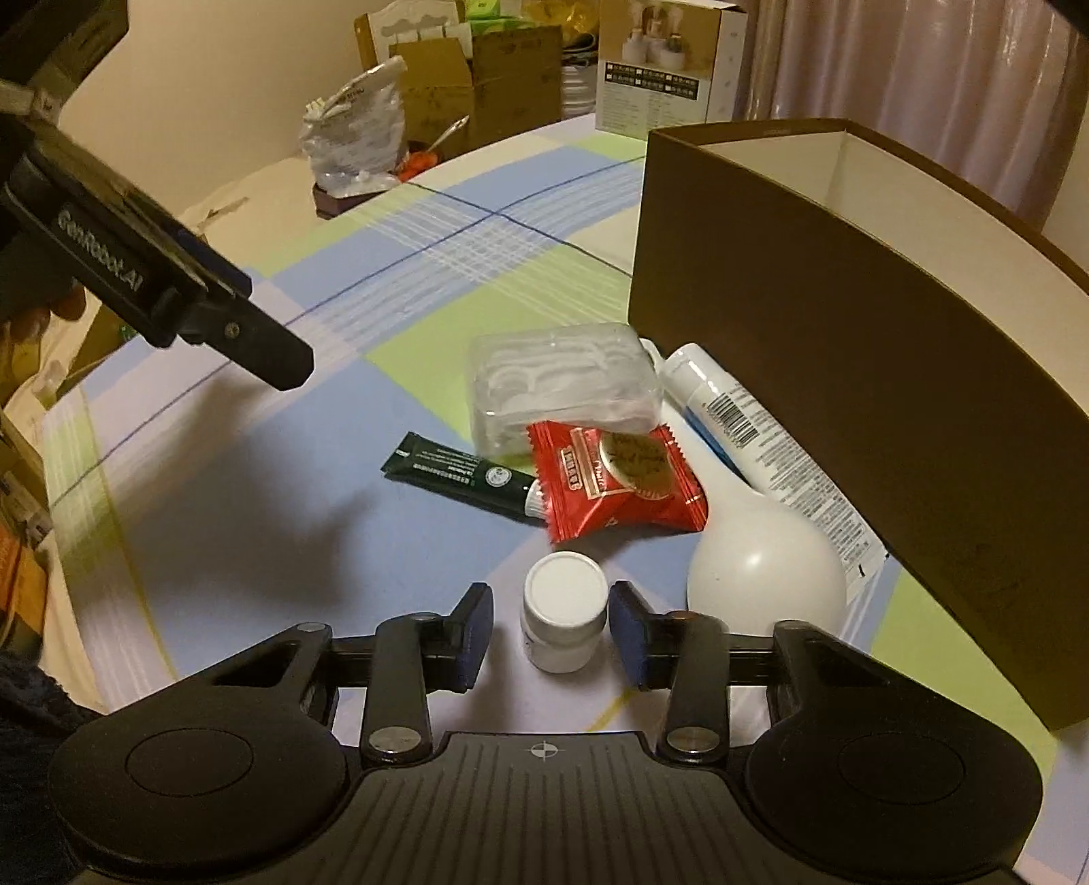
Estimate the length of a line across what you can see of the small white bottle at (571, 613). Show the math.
Actual size: about 2.1 cm
Edges: (520, 609), (606, 617)
Apparent size = sqrt((606 - 520)^2 + (617 - 609)^2) = 86 px
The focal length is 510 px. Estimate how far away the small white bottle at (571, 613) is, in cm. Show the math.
Distance = focal length * actual size / apparent size = 510 * 2.1 / 86 = 12.5 cm
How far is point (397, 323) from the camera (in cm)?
27.9
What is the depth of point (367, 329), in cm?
27.6
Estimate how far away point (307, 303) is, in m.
0.295
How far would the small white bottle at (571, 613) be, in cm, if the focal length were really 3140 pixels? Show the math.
Distance = focal length * actual size / apparent size = 3140 * 2.1 / 86 = 76.7 cm
